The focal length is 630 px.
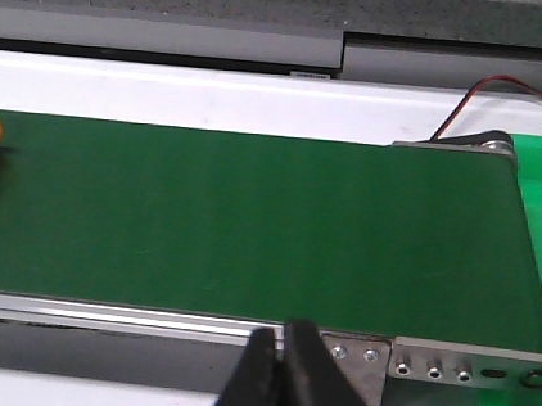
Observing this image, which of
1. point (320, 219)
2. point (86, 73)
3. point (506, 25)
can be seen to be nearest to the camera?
point (320, 219)

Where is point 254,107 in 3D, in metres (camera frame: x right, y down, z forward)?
(-0.013, -0.079, 0.519)

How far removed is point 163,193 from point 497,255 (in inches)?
7.33

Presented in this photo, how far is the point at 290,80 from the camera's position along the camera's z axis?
1.781 feet

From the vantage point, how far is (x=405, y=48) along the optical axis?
0.52 metres

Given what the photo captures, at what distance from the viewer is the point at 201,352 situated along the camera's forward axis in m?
0.34

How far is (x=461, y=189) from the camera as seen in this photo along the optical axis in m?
0.36

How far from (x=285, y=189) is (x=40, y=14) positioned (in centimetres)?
32.3

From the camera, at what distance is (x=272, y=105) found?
520 mm

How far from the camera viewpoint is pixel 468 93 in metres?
0.49

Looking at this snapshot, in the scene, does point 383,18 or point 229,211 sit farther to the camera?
point 383,18

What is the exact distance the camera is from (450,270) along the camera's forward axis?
1.049 ft

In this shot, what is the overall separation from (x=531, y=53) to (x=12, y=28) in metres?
0.45

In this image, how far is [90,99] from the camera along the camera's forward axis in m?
0.53

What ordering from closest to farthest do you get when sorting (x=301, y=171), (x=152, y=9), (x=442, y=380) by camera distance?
(x=442, y=380), (x=301, y=171), (x=152, y=9)

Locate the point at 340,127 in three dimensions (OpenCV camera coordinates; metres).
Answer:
(0.056, -0.060, 0.499)

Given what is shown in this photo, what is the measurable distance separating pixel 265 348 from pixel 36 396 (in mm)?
287

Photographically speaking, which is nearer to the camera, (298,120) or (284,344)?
(284,344)

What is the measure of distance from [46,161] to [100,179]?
38 mm

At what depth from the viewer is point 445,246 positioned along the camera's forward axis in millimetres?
332

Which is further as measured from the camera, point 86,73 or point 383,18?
point 86,73

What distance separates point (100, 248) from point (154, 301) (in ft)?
0.15

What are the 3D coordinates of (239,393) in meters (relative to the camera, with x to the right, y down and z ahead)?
(-0.004, 0.027, 0.088)
